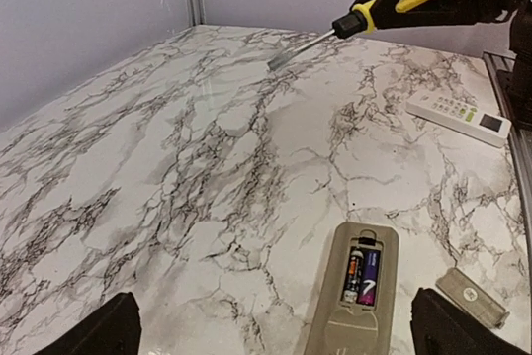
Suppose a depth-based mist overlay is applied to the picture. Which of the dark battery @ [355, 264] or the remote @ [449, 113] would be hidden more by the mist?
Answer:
the remote
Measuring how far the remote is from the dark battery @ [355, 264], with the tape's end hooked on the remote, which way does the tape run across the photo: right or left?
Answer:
left
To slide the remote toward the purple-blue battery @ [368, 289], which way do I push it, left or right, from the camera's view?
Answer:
left
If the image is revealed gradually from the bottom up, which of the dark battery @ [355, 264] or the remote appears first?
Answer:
the dark battery
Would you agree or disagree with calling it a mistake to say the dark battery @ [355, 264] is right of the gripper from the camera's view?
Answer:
disagree
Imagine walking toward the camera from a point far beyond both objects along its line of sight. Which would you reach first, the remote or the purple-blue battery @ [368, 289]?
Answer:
the remote
